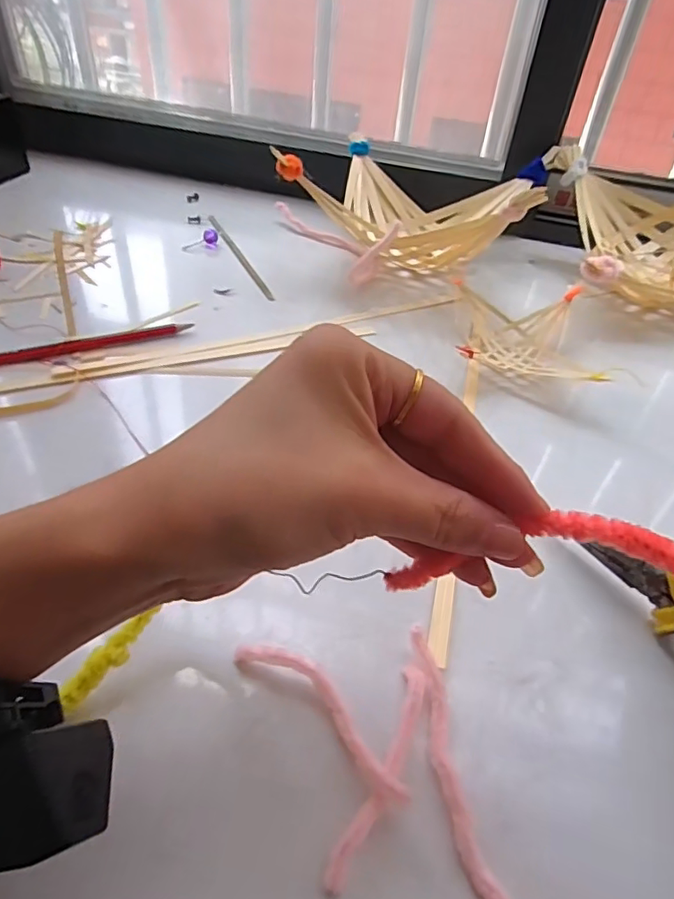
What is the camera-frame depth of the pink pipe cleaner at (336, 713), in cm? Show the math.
Edge pixels: (243, 647), (405, 799)
True span parallel to the image plane ~ 8.7 cm
Span in pixels = sqrt((405 - 243)**2 + (799 - 647)**2) = 222 px
Focal length ~ 550 px
Depth = focal length * true span / span in pixels = 550 * 8.7 / 222 = 21.6 cm
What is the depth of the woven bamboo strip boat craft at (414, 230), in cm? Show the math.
Edge pixels: (290, 225), (540, 204)
True span parallel to the image plane ~ 23.1 cm
Span in pixels = sqrt((540 - 290)**2 + (225 - 204)**2) = 251 px
Depth = focal length * true span / span in pixels = 550 * 23.1 / 251 = 50.6 cm
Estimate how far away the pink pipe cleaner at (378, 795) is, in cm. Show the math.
Edge pixels: (424, 675), (333, 896)
True span parallel to the image plane ~ 8.8 cm
Span in pixels = sqrt((424 - 333)**2 + (896 - 675)**2) = 239 px
Depth = focal length * true span / span in pixels = 550 * 8.8 / 239 = 20.3 cm
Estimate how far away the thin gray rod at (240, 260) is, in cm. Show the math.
Edge pixels: (209, 216), (273, 301)
True span parallel to the image plane ~ 10.1 cm
Span in pixels = sqrt((273 - 209)**2 + (301 - 216)**2) = 106 px
Depth = focal length * true span / span in pixels = 550 * 10.1 / 106 = 52.4 cm
